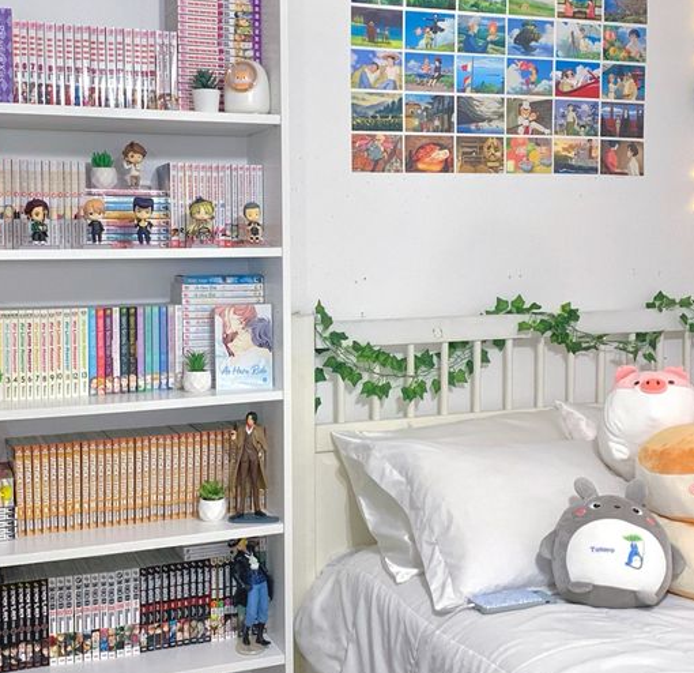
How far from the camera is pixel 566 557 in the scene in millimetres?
1974

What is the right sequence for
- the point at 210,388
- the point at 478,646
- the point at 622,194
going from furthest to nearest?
the point at 622,194 > the point at 210,388 > the point at 478,646

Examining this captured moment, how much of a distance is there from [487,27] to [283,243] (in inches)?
32.9

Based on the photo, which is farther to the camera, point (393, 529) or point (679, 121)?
point (679, 121)

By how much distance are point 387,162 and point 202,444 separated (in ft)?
2.56

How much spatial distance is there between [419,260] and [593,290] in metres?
0.49

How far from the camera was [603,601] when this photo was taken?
6.40 feet

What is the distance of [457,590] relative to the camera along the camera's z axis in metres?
2.03

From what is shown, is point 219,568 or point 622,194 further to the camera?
point 622,194

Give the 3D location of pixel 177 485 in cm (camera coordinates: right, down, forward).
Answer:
(-34, 30, 228)

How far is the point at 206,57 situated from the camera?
224 cm

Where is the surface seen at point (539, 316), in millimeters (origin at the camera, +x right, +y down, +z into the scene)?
(466, -48, 2709)

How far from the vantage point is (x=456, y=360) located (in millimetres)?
2674

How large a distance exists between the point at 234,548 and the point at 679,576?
2.97ft

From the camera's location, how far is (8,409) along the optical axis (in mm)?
2061

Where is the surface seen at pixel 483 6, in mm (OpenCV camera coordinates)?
(322, -777, 2648)

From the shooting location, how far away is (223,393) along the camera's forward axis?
2.23 m

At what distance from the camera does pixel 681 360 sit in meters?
2.93

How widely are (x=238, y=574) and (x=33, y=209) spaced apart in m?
0.83

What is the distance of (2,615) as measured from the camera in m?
2.15

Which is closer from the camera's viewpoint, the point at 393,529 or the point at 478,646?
the point at 478,646

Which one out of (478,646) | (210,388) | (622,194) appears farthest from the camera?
(622,194)

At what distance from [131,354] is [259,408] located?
1.04 feet
